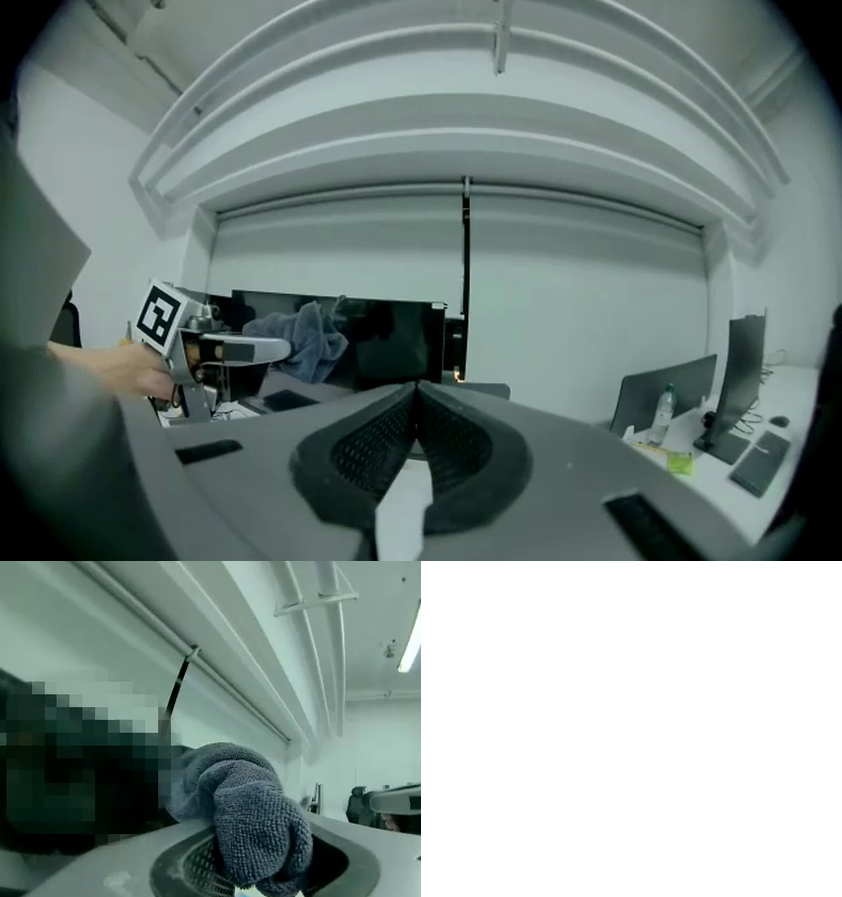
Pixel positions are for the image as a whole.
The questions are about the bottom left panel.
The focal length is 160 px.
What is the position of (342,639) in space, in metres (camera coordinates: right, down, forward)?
(0.733, -0.551, 0.662)

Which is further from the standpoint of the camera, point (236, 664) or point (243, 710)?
point (243, 710)

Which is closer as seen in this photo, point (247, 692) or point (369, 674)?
point (247, 692)

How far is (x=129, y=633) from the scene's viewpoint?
61.1 cm

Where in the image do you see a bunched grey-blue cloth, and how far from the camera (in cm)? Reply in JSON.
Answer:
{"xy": [250, 827], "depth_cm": 7.0}

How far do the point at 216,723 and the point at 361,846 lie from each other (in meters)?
0.947

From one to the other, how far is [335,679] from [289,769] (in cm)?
125.7

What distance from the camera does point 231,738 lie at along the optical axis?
3.558ft

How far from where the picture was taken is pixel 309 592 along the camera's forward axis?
46.86 inches

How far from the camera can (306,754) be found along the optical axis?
6.586 feet

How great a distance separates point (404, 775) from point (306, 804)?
5.331 ft

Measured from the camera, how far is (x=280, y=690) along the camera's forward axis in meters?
1.291

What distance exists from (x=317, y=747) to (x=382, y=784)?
4.076 ft

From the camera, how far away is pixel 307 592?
1.203 m

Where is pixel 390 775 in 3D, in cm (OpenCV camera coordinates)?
(255.4, 71.7, 135.2)

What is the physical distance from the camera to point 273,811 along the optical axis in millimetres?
69

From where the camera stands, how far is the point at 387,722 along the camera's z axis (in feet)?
5.252

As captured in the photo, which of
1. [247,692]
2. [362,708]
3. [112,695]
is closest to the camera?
[112,695]
